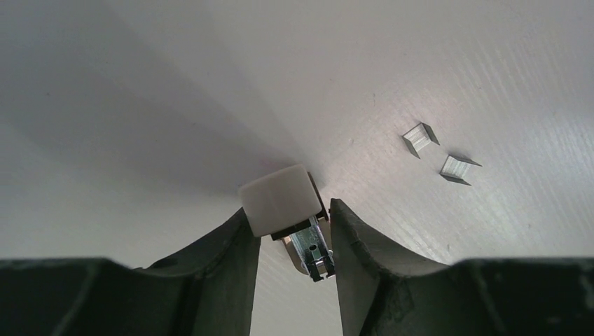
Q: Which is closest to the camera between point (x=398, y=264) and point (x=568, y=71)?
Options: point (x=398, y=264) | point (x=568, y=71)
A: point (x=398, y=264)
Q: Which is closest to the camera between point (x=464, y=212) and point (x=136, y=218)?
Options: point (x=464, y=212) | point (x=136, y=218)
A: point (x=136, y=218)
Q: Need depth of point (x=168, y=37) from the camera.
Options: 12 centimeters | 33 centimeters | 7 centimeters | 20 centimeters
A: 12 centimeters
Q: Find the depth of point (x=9, y=178).
Options: 13 centimeters | 21 centimeters
A: 13 centimeters
